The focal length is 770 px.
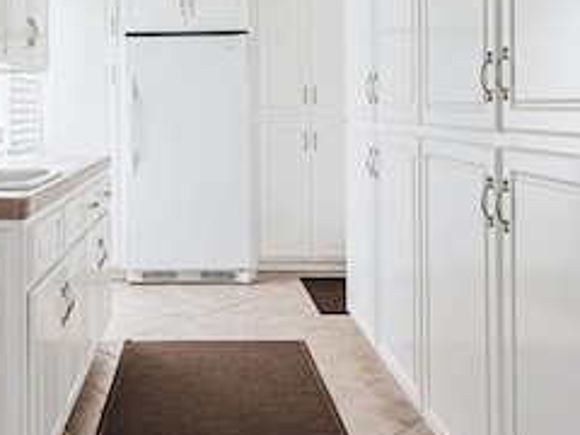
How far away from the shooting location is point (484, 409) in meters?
2.22

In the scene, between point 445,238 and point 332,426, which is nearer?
point 445,238

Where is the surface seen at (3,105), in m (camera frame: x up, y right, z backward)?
(0.68, -1.76, -4.51)

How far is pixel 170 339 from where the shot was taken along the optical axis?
4001mm

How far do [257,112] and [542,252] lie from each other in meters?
3.80

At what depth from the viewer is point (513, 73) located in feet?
6.25

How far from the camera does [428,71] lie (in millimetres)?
2528

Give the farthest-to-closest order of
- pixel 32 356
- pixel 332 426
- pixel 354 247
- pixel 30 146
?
pixel 30 146 > pixel 354 247 > pixel 332 426 > pixel 32 356

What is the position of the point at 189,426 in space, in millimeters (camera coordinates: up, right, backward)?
(-761, -384, -2952)

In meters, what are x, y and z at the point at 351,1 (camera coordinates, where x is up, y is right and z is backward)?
(1.04, 0.29, -3.70)

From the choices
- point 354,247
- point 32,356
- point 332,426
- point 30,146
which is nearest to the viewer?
point 32,356

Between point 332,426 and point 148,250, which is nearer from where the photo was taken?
point 332,426

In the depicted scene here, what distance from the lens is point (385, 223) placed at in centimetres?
325

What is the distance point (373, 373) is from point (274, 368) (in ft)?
1.42

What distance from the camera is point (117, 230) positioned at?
5.20m

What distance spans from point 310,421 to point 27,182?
1.39 metres

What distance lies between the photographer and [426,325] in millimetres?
2720

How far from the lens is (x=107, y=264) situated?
3579 millimetres

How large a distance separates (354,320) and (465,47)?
226 centimetres

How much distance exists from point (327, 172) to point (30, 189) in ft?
11.6

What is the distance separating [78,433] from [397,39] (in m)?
1.85

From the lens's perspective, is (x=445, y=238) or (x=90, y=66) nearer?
(x=445, y=238)

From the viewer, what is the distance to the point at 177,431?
290cm
